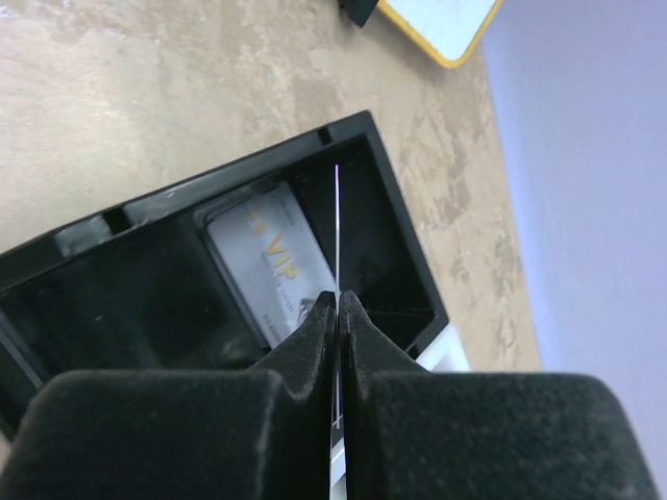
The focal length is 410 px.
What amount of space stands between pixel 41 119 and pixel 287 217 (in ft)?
0.402

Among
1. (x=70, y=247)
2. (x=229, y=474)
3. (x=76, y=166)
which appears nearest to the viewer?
(x=229, y=474)

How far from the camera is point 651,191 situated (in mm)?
359

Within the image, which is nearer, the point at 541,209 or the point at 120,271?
the point at 120,271

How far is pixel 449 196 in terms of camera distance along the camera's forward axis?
36.2cm

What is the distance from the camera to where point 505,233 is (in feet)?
1.380

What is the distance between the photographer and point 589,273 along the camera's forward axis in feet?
1.359

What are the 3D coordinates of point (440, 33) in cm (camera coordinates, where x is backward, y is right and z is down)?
(-31.5, 7.8, -17.2)

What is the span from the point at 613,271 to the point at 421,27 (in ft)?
0.963

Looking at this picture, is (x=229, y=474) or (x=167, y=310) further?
(x=167, y=310)

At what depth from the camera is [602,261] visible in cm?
40.3

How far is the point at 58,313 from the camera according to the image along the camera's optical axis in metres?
0.172

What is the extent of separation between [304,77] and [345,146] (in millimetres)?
96

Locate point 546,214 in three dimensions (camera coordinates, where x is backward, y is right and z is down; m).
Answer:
(-0.434, 0.220, -0.044)

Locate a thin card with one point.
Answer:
(338, 224)

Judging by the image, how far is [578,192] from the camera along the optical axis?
1.328ft

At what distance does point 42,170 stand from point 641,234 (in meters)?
0.452

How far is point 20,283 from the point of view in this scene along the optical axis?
4.58 inches
